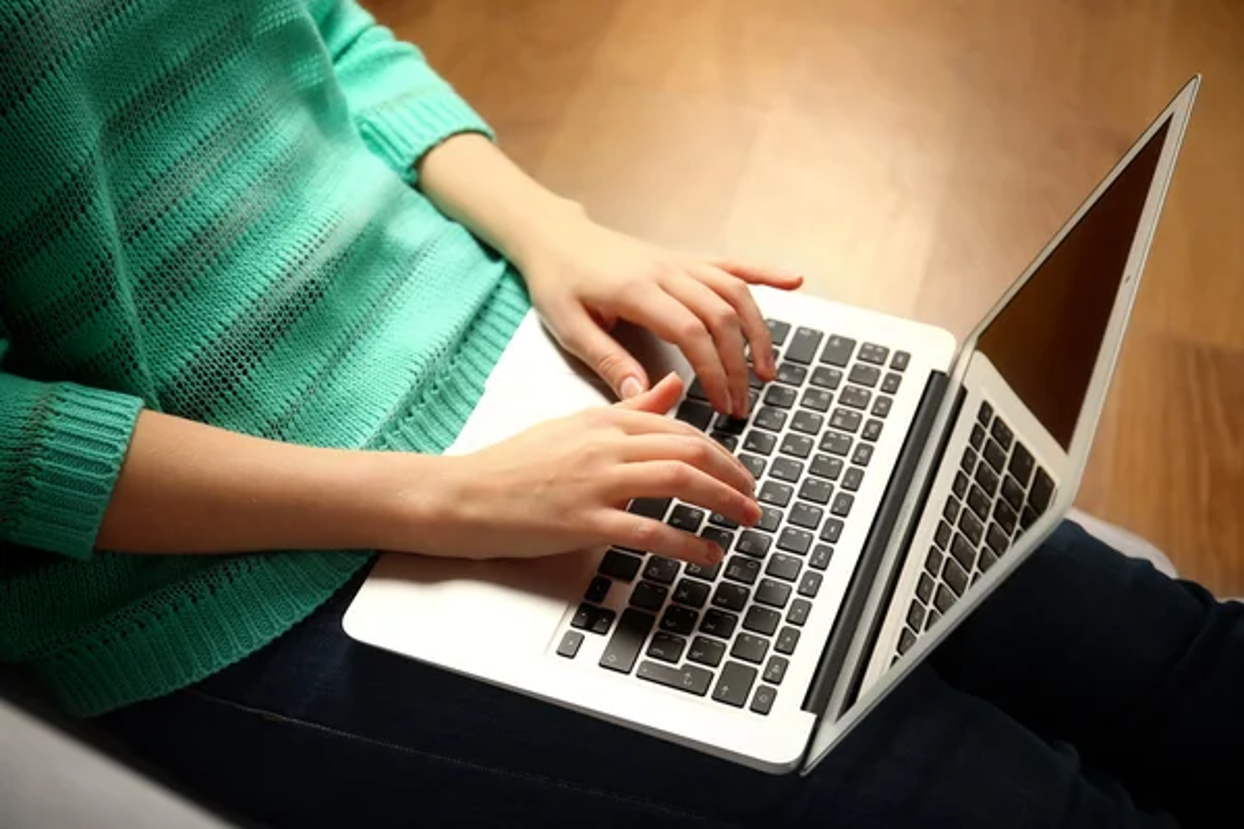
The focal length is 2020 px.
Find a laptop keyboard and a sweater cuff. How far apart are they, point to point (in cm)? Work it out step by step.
Laptop keyboard: pixel (761, 560), depth ≈ 114.1 cm
Sweater cuff: pixel (73, 469), depth ≈ 105.6 cm
Difference across the image ≈ 36.9 cm
Depth difference = 114.1 - 105.6 = 8.5 cm
Straight-line distance = √(difference across the image² + depth difference²) = √(36.9² + 8.5²) = 37.9 cm
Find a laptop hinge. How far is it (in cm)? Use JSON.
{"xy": [873, 550], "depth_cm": 114.8}
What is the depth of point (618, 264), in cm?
123.5
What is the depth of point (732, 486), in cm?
113.3
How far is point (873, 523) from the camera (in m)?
1.162
